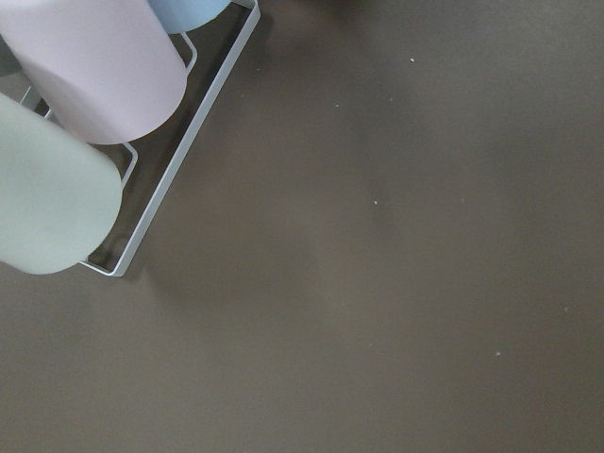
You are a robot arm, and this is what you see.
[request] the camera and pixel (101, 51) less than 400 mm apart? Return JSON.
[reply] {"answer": true}
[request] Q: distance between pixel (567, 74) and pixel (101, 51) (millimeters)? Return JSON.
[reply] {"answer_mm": 308}
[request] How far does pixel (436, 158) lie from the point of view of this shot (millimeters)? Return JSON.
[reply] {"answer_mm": 312}
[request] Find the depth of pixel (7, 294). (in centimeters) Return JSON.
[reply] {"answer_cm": 31.6}
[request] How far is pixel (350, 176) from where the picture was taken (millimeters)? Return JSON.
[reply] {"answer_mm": 314}
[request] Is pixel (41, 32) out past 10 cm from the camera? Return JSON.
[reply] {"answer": true}
